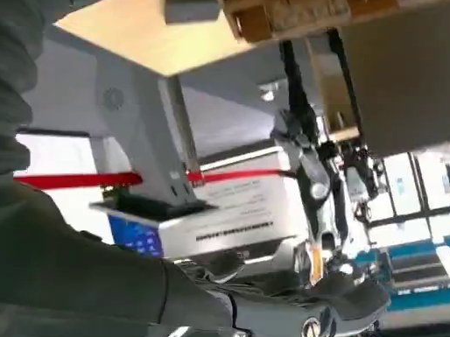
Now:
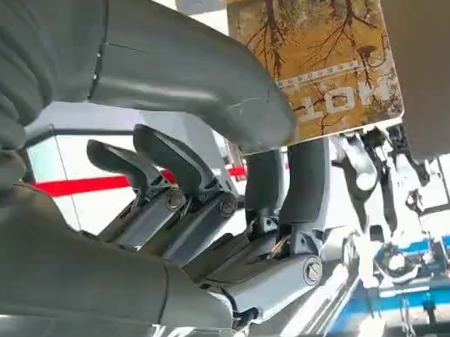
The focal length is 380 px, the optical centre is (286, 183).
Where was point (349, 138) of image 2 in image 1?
[305, 149]
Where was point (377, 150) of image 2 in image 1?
[330, 162]
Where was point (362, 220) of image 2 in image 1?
[314, 227]
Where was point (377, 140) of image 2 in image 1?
[331, 151]
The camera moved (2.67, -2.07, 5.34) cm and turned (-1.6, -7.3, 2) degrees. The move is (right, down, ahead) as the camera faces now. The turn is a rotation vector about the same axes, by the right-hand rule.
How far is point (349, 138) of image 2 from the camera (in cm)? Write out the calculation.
In image 1: (305, 149)
Lens distortion: small
With the camera's turn undone = (305, 149) rotated by (1.6, 7.3, -2) degrees = (353, 136)
Parallax in x = 353 - 349 = 4 px, too small to triangulate
Depth by eye ~ 196.3 cm
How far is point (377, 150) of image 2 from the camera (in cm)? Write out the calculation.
In image 1: (330, 162)
Lens distortion: small
With the camera's turn undone = (330, 162) rotated by (1.6, 7.3, -2) degrees = (379, 148)
Parallax in x = 379 - 377 = 2 px, too small to triangulate
Depth by eye ~ 211.1 cm
